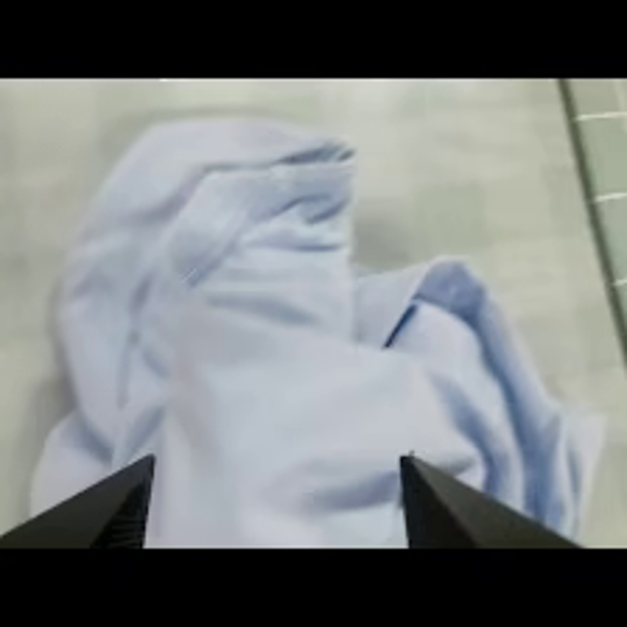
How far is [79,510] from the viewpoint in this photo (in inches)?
5.87

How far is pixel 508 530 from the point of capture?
14.0 centimetres

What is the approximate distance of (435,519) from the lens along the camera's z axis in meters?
0.17

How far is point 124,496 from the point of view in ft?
0.54

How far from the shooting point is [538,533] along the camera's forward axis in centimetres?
13.9

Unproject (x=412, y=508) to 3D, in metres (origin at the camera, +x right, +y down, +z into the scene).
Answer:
(0.040, 0.046, 0.184)

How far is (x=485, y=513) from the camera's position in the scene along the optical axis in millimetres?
149

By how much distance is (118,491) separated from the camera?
164 mm

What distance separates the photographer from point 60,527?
140 millimetres

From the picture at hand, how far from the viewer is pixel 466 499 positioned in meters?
0.16
